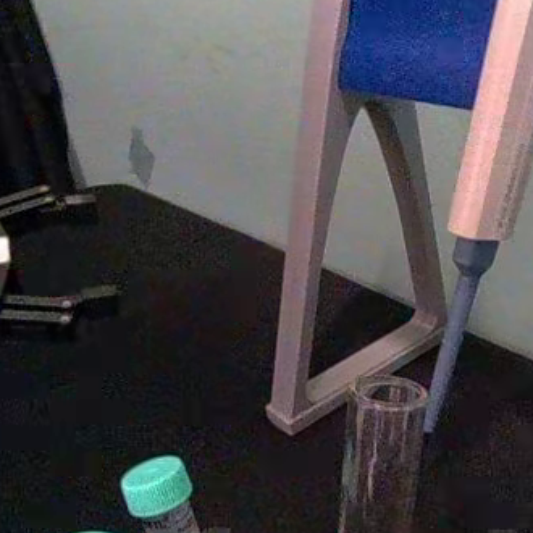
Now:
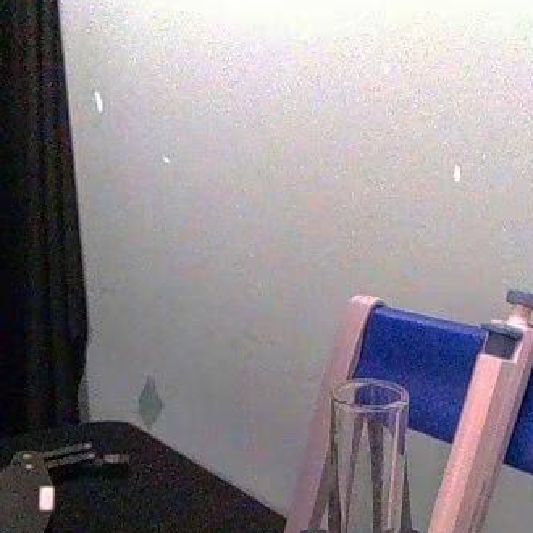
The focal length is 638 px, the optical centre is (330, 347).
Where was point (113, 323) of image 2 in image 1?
[83, 67]
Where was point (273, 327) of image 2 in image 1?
[256, 32]
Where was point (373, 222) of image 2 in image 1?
out of view
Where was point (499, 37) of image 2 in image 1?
out of view
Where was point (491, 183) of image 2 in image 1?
out of view
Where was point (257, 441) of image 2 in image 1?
[257, 181]
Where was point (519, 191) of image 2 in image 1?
out of view
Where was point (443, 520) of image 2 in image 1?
[463, 205]
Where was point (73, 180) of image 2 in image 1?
out of view
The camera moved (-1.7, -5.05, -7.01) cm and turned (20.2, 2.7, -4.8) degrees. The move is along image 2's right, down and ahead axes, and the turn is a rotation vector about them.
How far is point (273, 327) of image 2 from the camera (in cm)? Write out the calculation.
Same point in image 1: (256, 32)
Lens distortion: small
Corrected for the turn = (256, 32) rotated by (-20.2, -2.7, 4.8) degrees = (249, 272)
Disparity in y = 272 - 327 = -55 px
Pixels from centre = 272 - 347 = -75 px
Depth = (focal length · move down - pixels from centre · move ahead) / disparity = (638 · (-5.05) - (-75) · (-7.01)) / (-55) = (-3221.9 - 525.75) / (-55) = -3747.65 / (-55) = 68.1 cm
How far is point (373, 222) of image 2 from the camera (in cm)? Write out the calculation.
Same point in image 1: out of view, so can't triangulate
Estimated depth ≈ 54.9 cm
